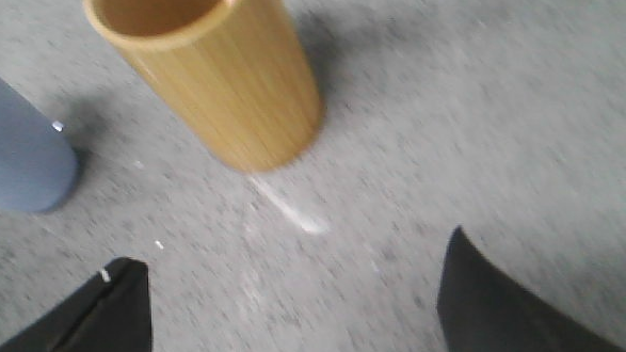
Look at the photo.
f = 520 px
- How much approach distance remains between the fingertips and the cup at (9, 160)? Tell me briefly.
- 17.9 cm or so.
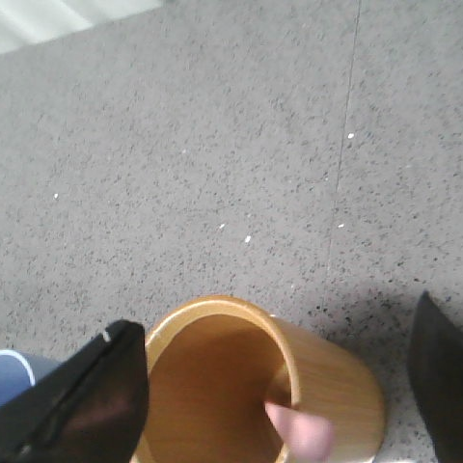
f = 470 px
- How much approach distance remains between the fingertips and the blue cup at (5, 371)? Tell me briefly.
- 15.1 cm or so.
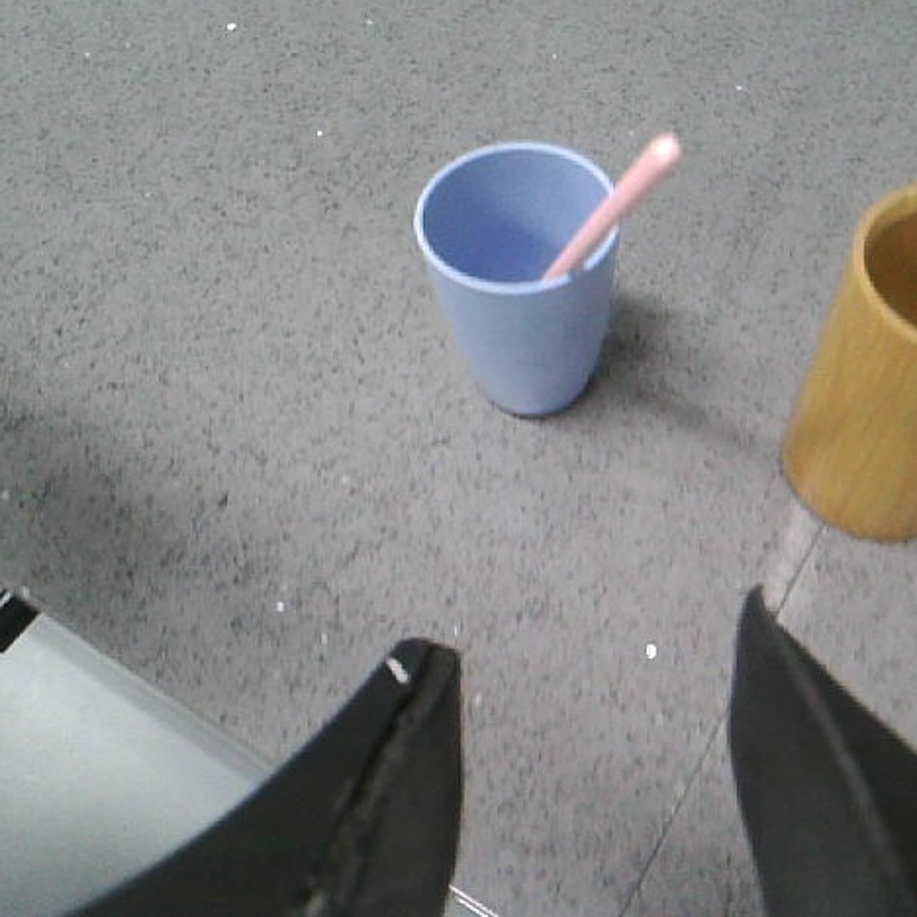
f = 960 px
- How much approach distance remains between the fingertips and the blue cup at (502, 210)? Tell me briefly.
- 31.7 cm or so.
